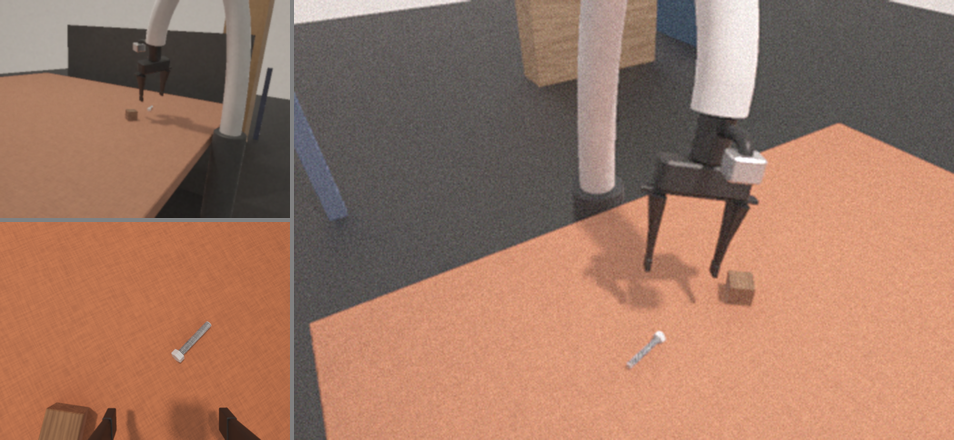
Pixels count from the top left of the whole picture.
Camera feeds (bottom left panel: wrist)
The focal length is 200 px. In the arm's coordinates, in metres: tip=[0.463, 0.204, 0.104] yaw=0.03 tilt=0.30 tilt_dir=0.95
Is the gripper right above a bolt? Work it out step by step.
Bolt: at (190, 342)
Spot straight below the gripper: (151, 404)
Error right in the picture ≈ 0.044 m
Error up in the picture ≈ 0.064 m
Picture right, in the arm's axes = (cos(yaw), sin(yaw)) = (cos(0.03), sin(0.03)) = (1.000, 0.030)
Picture up, in the arm's axes = (-sin(yaw), cos(yaw)) = (-0.030, 1.000)
Move = error right × picture right + error up × picture up = 0.044 × (1.000, 0.030) + 0.064 × (-0.030, 1.000) = (0.042, 0.065) m
New position = tip + move = (0.463, 0.204) + (0.042, 0.065) = (0.505, 0.269) m
Distance to move = √(0.042² + 0.065²) = 0.077 m
Lined up (within 0.02 m)? 0.077 ≥ 0.02, so no
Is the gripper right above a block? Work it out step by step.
Block: at (64, 422)
Spot straight below the gripper: (151, 404)
Error right in the picture ≈ -0.079 m
Error up in the picture ≈ -0.007 m
Picture right, in the arm's axes = (cos(yaw), sin(yaw)) = (cos(0.03), sin(0.03)) = (1.000, 0.030)
Picture up, in the arm's axes = (-sin(yaw), cos(yaw)) = (-0.030, 1.000)
Move = error right × picture right + error up × picture up = -0.079 × (1.000, 0.030) + (-0.007) × (-0.030, 1.000) = (-0.079, -0.009) m
New position = tip + move = (0.463, 0.204) + (-0.079, -0.009) = (0.384, 0.195) m
Distance to move = √((-0.079)² + (-0.009)²) = 0.080 m
Lined up (within 0.02 m)? 0.080 ≥ 0.02, so no
